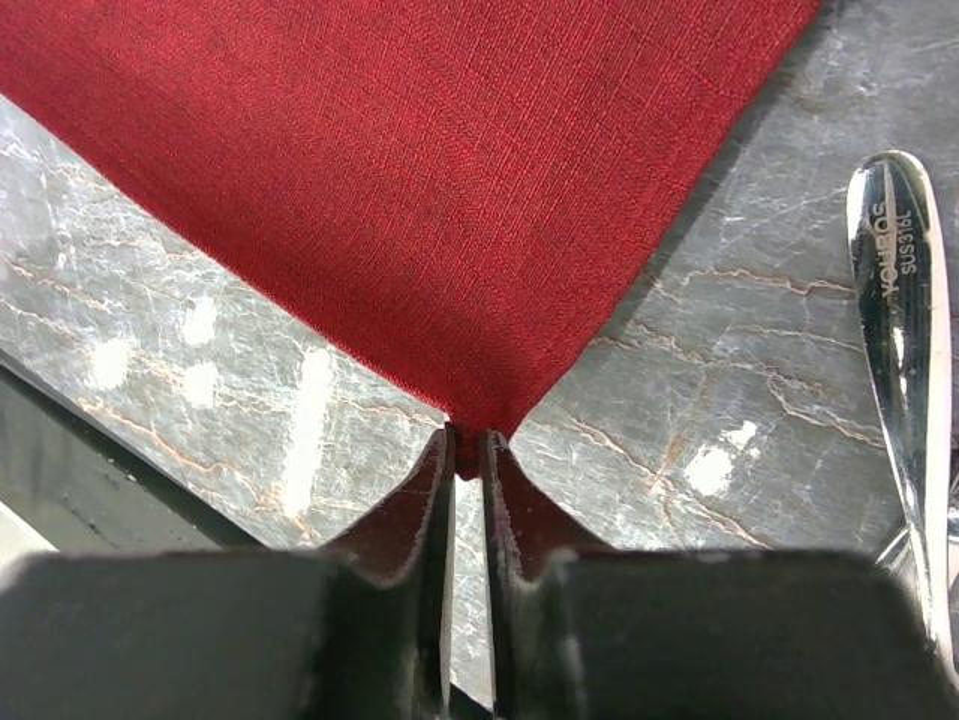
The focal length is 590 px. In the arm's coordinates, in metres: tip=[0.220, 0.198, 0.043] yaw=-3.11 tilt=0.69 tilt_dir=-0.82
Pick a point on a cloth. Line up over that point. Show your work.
Cloth: at (447, 179)
Spot straight below the gripper: (512, 404)
Gap right in the image ≈ -0.022 m
Gap up in the image ≈ 0.062 m
Image right, in the arm's axes = (cos(yaw), sin(yaw)) = (cos(-3.11), sin(-3.11)) = (-1.000, -0.032)
Image up, in the arm's axes = (-sin(yaw), cos(yaw)) = (0.032, -1.000)
Move = gap right × image right + gap up × image up = -0.022 × (-1.000, -0.032) + 0.062 × (0.032, -1.000) = (0.024, -0.061) m
New position = tip + move = (0.220, 0.198) + (0.024, -0.061) = (0.244, 0.137) m
Distance to move = √(0.024² + (-0.061)²) = 0.066 m
Lined up before the move (within 0.02 m)? 0.066 ≥ 0.02, so no
